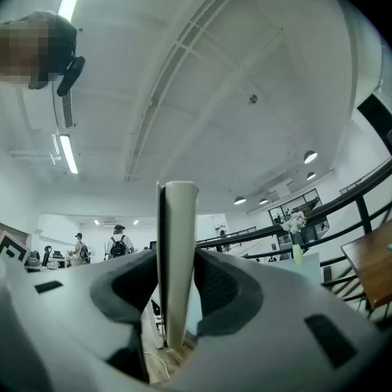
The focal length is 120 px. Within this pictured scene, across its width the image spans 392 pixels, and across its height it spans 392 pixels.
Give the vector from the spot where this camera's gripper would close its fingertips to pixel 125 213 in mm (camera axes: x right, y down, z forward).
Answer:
(-2164, 526, 3052)

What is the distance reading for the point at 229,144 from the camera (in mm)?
3313

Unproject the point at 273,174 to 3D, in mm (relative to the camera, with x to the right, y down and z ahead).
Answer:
(3788, -1026, 5185)

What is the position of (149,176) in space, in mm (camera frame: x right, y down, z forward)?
(-1569, -675, 3694)

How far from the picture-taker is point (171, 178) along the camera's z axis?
13.451ft

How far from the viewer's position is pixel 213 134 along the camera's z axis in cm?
291.5

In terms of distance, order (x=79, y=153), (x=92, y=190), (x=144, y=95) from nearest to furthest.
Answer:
(x=144, y=95)
(x=79, y=153)
(x=92, y=190)

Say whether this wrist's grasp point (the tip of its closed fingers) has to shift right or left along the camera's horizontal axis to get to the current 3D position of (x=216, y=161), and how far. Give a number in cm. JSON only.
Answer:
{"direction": "right", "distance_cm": 73.0}

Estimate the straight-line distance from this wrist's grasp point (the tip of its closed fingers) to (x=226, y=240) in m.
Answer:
1.26

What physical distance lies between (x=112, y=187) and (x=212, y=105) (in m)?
3.67

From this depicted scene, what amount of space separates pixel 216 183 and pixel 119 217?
13.132 ft

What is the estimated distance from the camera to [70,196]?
2.23 metres

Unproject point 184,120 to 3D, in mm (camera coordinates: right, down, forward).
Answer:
(-208, -1743, 2381)

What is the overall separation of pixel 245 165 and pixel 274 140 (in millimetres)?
1361

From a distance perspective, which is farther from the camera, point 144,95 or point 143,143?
point 143,143

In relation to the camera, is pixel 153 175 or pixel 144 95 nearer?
pixel 144 95

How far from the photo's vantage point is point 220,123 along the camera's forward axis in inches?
104.09

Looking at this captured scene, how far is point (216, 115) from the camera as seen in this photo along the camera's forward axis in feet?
7.92

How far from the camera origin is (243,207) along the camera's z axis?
6606mm

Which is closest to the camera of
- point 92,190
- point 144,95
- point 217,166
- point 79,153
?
point 144,95

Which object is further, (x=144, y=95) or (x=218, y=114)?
(x=218, y=114)

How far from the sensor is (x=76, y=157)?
1.90m

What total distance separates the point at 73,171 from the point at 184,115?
2.89 meters

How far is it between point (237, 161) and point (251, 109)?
6.229 feet

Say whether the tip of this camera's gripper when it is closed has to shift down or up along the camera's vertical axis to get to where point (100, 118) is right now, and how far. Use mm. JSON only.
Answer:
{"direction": "up", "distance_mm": 1594}

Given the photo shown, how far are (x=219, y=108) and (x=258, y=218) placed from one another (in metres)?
6.46

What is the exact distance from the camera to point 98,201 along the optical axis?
2.75m
